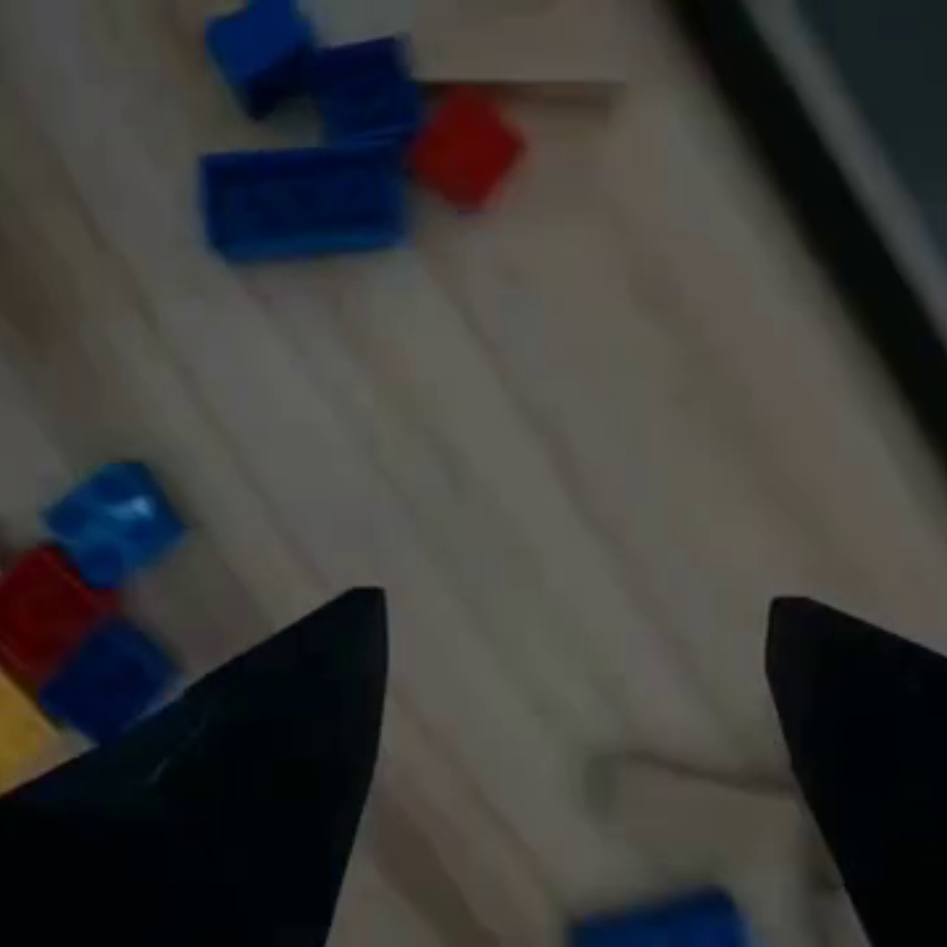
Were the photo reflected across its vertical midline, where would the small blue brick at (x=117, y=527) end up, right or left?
right
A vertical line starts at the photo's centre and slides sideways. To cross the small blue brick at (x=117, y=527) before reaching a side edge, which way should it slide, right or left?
left
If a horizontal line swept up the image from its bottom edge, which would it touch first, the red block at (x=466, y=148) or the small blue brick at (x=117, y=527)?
the small blue brick
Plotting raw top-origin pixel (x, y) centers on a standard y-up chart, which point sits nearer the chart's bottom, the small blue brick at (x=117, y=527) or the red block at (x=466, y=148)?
the red block
